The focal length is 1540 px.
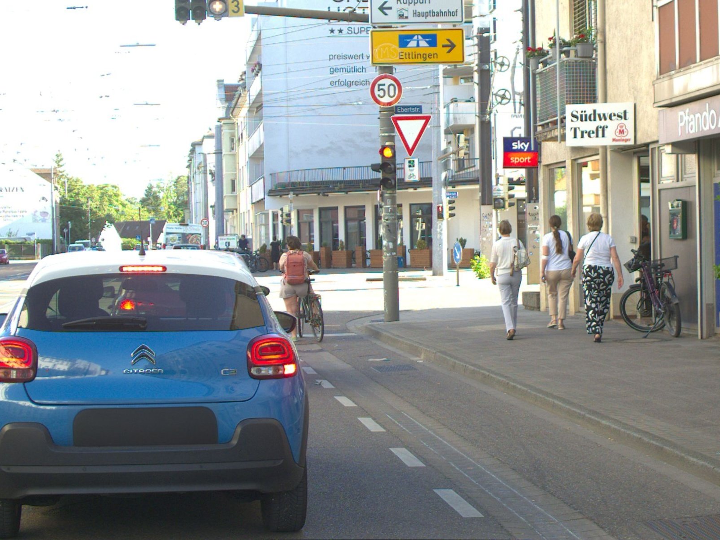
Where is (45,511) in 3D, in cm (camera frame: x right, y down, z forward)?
(-159, 121, 781)

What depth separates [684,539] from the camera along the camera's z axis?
800 centimetres

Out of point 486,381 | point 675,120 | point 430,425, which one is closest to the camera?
point 430,425

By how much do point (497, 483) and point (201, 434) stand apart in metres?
3.11

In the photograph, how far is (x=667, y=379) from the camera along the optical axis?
48.4 feet

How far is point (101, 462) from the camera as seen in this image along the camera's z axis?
7.34 metres

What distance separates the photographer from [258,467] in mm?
7442

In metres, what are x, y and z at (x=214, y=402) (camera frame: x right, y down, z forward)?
(-0.70, 0.64, 7.46)

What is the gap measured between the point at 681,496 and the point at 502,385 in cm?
695

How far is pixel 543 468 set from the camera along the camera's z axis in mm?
10453

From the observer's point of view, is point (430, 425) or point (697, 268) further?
point (697, 268)

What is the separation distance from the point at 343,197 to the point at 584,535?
69.3 m

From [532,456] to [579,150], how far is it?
15428mm

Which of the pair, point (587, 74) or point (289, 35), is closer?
point (587, 74)

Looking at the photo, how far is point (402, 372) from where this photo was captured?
18.2m

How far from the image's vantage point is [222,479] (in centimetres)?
739

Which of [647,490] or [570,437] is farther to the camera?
[570,437]

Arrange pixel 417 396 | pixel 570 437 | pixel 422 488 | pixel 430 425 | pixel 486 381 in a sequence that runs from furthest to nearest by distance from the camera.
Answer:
pixel 486 381, pixel 417 396, pixel 430 425, pixel 570 437, pixel 422 488

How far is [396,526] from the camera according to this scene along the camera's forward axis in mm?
8397

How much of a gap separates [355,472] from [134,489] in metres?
3.31

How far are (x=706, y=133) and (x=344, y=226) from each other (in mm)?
59644

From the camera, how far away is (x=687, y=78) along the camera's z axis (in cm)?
1838

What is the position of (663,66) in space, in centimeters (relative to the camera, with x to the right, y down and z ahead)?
(420, -280, 2132)
